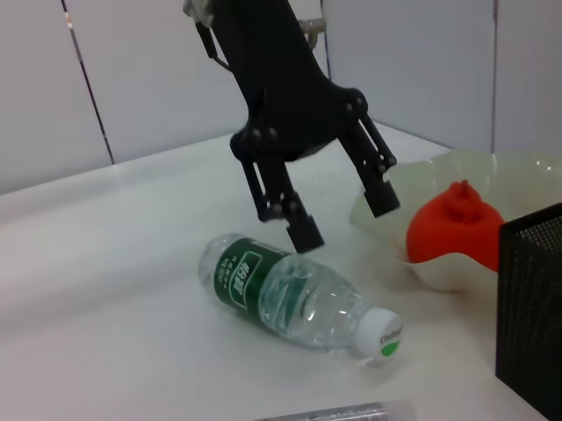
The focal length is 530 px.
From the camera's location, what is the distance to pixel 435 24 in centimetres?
66.5

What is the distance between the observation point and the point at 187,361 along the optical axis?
0.401 m

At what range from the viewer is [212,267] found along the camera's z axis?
42.9 cm

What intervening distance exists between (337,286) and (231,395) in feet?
0.340

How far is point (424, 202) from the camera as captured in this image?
52.7 centimetres

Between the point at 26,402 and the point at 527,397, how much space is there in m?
0.338

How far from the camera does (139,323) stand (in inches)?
17.90

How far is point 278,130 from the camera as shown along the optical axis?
12.07 inches

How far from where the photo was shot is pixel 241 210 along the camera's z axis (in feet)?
2.075

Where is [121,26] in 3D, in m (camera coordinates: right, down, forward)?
(-0.249, -0.280, 0.810)

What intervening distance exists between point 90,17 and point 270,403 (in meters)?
0.664

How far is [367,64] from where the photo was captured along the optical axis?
835 mm

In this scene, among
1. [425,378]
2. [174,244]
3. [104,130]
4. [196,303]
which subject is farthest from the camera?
[104,130]

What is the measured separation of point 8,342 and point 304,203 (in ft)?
1.086

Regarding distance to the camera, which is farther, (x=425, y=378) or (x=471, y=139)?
(x=471, y=139)

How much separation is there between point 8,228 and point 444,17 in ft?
1.973

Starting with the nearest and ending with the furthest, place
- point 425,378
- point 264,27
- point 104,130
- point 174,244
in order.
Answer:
point 264,27, point 425,378, point 174,244, point 104,130

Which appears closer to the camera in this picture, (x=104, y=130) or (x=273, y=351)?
(x=273, y=351)

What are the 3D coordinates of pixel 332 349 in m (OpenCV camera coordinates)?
(0.033, 0.101, 0.389)

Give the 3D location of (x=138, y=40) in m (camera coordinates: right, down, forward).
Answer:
(-0.229, -0.264, 0.826)

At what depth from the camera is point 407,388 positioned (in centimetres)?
34.6

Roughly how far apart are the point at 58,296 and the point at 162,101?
44.3cm

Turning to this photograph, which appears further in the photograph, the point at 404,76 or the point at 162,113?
the point at 162,113
